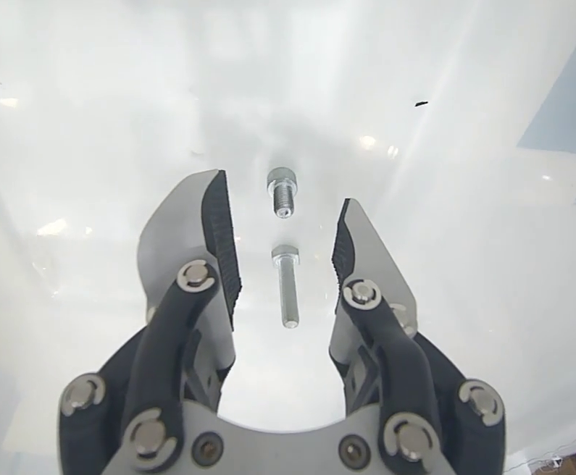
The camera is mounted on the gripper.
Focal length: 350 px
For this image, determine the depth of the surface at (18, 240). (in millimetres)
About 165 millimetres.
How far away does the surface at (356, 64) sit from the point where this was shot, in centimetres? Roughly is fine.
About 11 centimetres.
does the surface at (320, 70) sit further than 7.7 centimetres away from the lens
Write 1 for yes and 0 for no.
1
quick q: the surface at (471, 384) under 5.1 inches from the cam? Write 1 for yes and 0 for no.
1
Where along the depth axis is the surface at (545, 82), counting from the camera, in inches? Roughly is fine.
About 5 inches.
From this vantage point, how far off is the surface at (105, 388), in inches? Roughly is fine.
About 3 inches.
